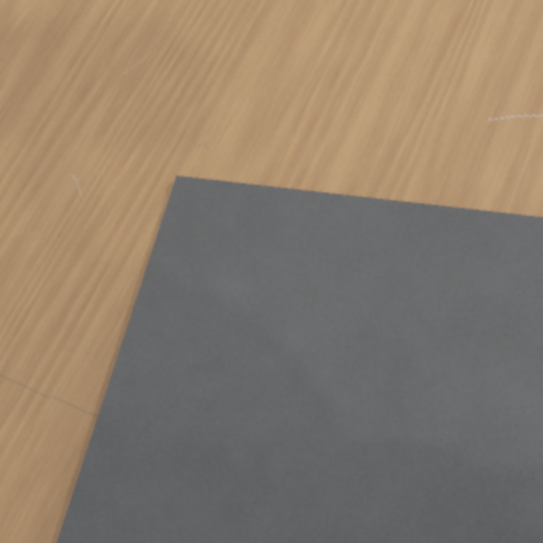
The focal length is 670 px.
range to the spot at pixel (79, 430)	17.4 cm
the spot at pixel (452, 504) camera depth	14.3 cm
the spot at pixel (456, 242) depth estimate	16.6 cm
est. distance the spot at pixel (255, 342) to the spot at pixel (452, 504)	6.1 cm
